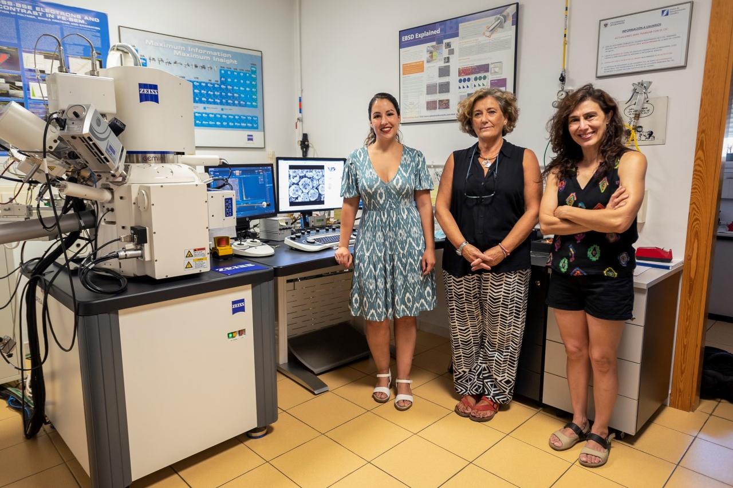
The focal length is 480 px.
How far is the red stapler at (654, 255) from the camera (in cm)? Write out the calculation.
Edge pixels: (635, 252), (672, 255)
Actual size ≈ 17.4 cm
Size in pixels = √((672 - 635)² + (255 - 252)²) = 37 px
Distance = focal length × actual size / size in pixels = 480 × 17.4 / 37 = 225.7 cm
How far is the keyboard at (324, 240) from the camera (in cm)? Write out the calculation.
Edge pixels: (284, 243), (356, 233)
Actual size ≈ 37.9 cm
Size in pixels = √((356 - 284)² + (243 - 233)²) = 73 px
Distance = focal length × actual size / size in pixels = 480 × 37.9 / 73 = 249.2 cm
